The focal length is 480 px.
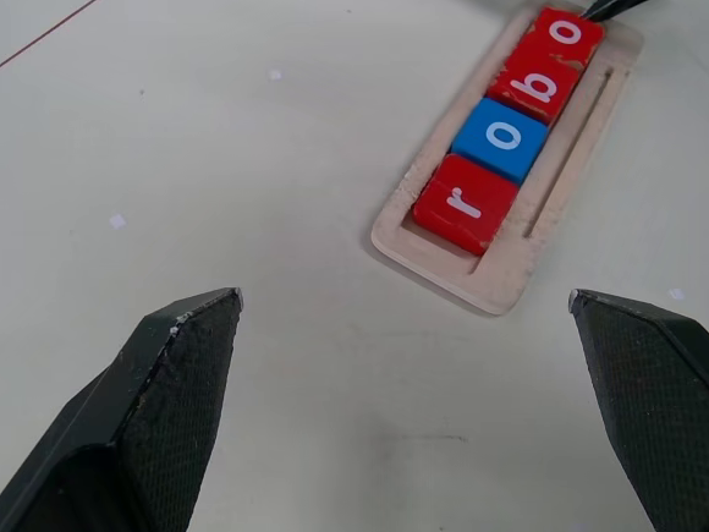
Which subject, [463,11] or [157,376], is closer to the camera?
[157,376]

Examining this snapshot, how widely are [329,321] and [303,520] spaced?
2.50 inches

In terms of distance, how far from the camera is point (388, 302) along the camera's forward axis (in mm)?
175

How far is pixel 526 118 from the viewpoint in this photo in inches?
7.88

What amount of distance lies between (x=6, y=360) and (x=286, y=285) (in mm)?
94

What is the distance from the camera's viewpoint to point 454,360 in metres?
0.167

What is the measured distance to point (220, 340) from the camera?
0.090 meters

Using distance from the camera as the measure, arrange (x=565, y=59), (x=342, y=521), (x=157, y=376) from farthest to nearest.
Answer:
(x=565, y=59)
(x=342, y=521)
(x=157, y=376)

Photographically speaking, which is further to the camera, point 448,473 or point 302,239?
point 302,239

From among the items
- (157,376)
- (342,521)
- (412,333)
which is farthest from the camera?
(412,333)

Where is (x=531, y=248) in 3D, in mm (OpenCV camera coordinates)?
(68, -7, 185)

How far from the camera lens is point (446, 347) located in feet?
0.553

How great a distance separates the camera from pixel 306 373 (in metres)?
0.162

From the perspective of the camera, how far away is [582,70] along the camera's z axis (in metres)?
0.218

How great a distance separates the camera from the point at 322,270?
178 mm

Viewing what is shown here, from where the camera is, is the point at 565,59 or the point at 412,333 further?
the point at 565,59

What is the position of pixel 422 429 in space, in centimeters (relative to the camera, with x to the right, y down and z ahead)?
(2.2, 5.3, 15.6)

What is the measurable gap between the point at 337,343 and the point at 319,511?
5.3cm

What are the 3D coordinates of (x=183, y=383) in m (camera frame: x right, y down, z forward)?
(-0.025, 0.018, 0.072)

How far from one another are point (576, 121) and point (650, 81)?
0.052 metres

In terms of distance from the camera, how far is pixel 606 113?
213 millimetres

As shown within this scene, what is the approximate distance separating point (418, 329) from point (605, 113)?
13.5 centimetres

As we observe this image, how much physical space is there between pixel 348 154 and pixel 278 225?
0.144ft
